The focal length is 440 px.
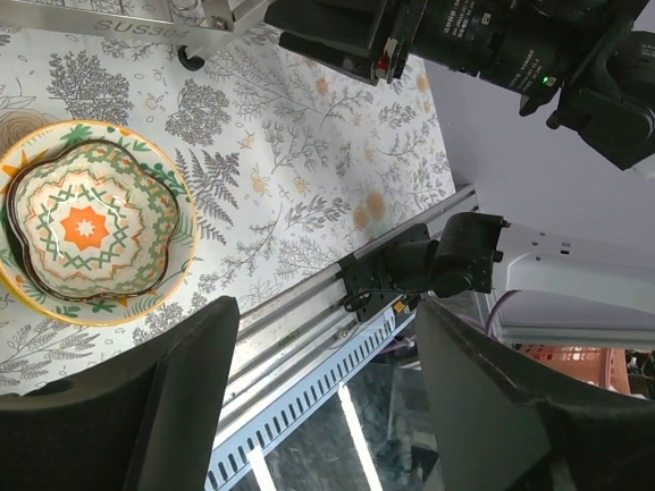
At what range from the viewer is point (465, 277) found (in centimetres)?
46.9

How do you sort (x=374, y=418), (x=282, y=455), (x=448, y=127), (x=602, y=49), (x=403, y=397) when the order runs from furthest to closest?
(x=448, y=127)
(x=403, y=397)
(x=374, y=418)
(x=282, y=455)
(x=602, y=49)

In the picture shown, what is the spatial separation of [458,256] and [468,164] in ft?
1.26

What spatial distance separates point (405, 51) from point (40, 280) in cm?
26.6

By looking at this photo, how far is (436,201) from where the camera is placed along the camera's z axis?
0.70 meters

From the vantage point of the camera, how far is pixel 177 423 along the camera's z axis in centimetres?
9.2

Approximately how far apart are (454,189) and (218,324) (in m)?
0.69

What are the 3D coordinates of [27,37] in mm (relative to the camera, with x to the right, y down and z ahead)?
(-204, -141, 301)

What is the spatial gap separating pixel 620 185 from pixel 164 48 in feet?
2.17

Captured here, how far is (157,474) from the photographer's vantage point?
0.267 feet

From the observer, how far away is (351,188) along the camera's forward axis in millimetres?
544

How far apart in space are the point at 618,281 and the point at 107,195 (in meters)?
0.45

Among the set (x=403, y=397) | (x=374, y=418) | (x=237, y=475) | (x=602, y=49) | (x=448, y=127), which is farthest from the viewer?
(x=448, y=127)

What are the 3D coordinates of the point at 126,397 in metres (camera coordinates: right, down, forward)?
(-0.032, 0.024, 0.070)

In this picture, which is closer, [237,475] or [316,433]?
[237,475]

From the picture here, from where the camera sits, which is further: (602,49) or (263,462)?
(263,462)

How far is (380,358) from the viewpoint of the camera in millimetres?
553

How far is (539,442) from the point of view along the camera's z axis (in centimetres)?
6.0

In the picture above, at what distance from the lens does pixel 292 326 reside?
45.0 cm

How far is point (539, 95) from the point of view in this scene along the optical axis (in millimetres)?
312

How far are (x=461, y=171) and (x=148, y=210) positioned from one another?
63.5 cm

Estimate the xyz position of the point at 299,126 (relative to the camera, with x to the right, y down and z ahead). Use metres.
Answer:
(-0.031, -0.131, 0.486)

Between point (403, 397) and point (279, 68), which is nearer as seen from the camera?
point (279, 68)
